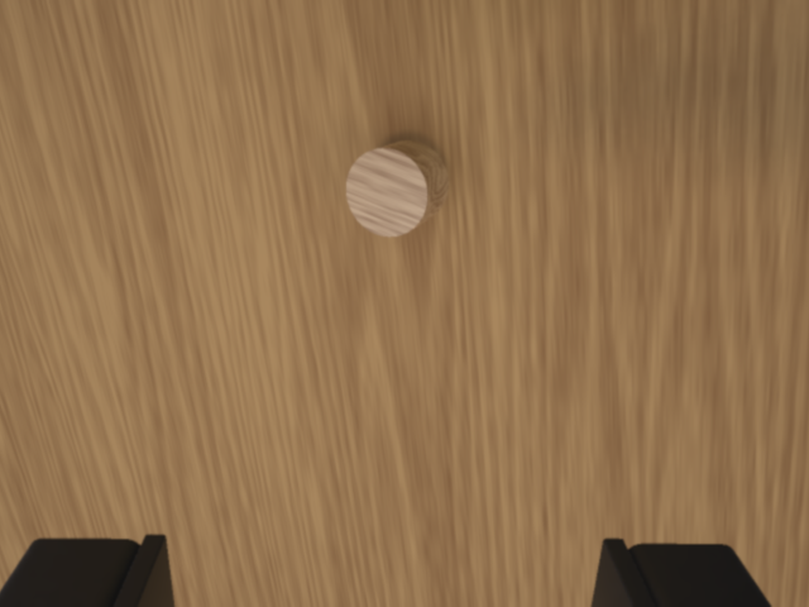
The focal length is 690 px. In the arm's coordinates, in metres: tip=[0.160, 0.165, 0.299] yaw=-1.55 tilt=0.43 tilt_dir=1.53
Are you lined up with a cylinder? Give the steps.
Cylinder: pixel (397, 187)
Going straight down, the gripper lands at: (609, 207)
Gap right in the image ≈ -0.074 m
Gap up in the image ≈ 0.005 m
Image right, in the arm's axes = (cos(yaw), sin(yaw)) = (cos(-1.55), sin(-1.55)) = (0.021, -1.000)
Image up, in the arm's axes = (-sin(yaw), cos(yaw)) = (1.000, 0.021)
Move = gap right × image right + gap up × image up = -0.074 × (0.021, -1.000) + 0.005 × (1.000, 0.021) = (0.003, 0.074) m
Goal = tip + move = (0.160, 0.165) + (0.003, 0.074) = (0.163, 0.239) m
Distance to move = √(0.003² + 0.074²) = 0.074 m
Lined up (within 0.02 m)? 0.074 ≥ 0.02, so no
